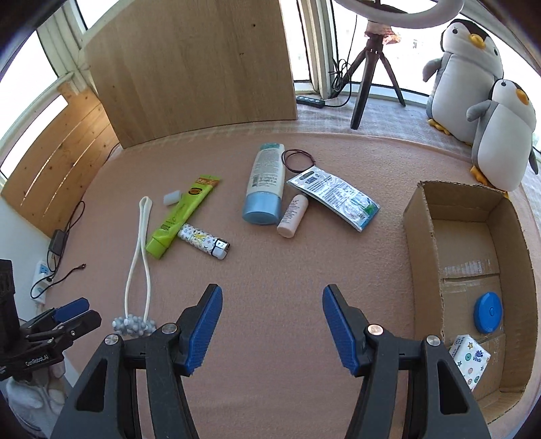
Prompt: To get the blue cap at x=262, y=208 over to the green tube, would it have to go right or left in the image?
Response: Left.

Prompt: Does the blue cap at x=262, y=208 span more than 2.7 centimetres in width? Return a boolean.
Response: True

